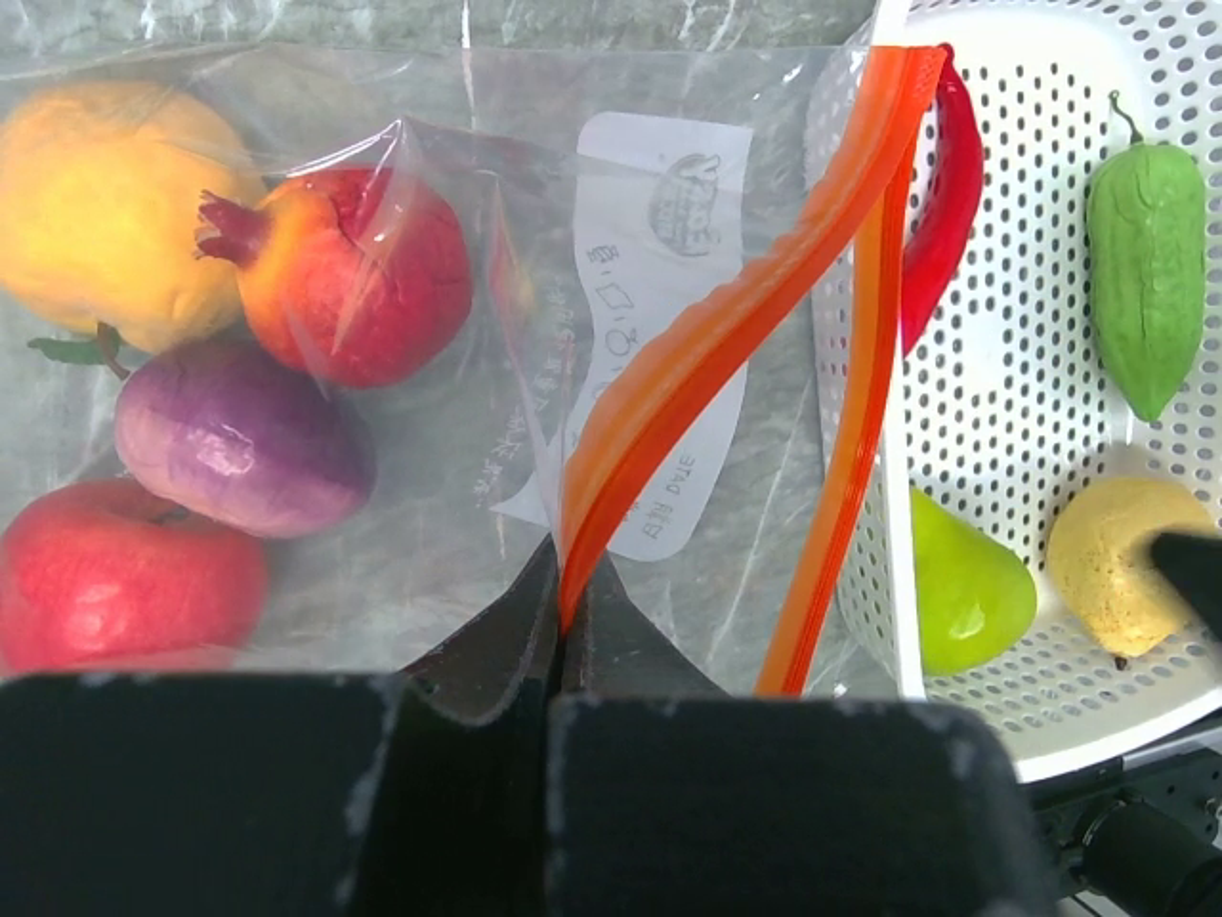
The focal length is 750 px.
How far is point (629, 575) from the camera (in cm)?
34.6
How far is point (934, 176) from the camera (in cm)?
33.8
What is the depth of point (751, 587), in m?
0.366
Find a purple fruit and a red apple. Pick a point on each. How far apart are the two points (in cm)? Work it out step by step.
Purple fruit: pixel (231, 434), depth ≈ 22.0 cm
Red apple: pixel (111, 574), depth ≈ 21.6 cm
Gap across the image ≈ 5.3 cm
Depth gap = 22.0 - 21.6 = 0.4 cm
Straight-line distance = √(gap across the image² + depth gap²) = √(5.3² + 0.4²) = 5.3 cm
